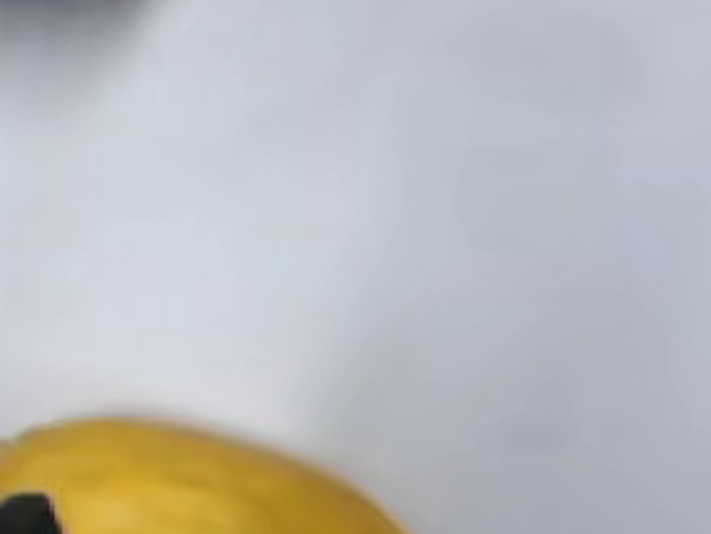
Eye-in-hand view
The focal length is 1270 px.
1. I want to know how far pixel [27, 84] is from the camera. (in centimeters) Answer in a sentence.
In this image, the depth of pixel [27, 84] is roughly 31.0 cm.
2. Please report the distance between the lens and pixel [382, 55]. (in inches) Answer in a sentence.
From where the picture was taken, pixel [382, 55] is about 12.2 in away.
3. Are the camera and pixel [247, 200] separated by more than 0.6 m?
no
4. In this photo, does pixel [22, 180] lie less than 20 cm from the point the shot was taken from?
no
